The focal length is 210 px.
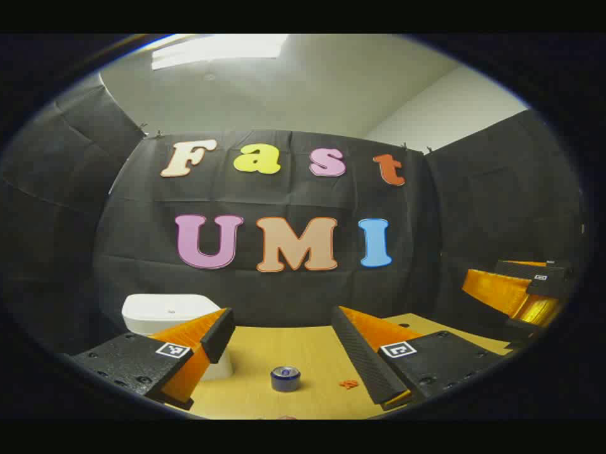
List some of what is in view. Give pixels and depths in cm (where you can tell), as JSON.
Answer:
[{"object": "wooden desktop", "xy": [261, 350], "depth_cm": 53.8}, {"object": "white garbage bin", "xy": [166, 312]}, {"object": "small orange crumpled paper", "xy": [349, 383]}, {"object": "blue pop can", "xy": [285, 378], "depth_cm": 22.7}]

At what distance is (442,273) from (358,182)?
2.175ft

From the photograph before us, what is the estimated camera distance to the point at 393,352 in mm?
62

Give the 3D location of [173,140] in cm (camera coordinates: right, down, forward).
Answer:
(-70.8, -55.4, 83.9)

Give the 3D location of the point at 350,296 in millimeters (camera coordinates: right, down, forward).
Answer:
(218, 348, 825)

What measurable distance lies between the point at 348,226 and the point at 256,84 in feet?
5.404

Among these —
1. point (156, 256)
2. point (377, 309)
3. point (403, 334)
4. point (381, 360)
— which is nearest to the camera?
point (381, 360)

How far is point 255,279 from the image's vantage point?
0.785 meters

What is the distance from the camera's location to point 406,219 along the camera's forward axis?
90.3 centimetres

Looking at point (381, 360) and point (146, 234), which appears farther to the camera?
point (146, 234)

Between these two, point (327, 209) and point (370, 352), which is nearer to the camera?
point (370, 352)

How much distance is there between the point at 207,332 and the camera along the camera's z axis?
3.54 inches

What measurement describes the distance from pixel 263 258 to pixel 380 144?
0.932 m

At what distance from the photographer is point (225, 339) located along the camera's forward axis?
0.353ft

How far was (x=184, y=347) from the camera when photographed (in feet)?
0.205

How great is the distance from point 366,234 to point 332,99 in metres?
1.670

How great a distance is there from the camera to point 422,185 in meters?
0.912

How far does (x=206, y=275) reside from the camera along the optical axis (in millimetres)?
757
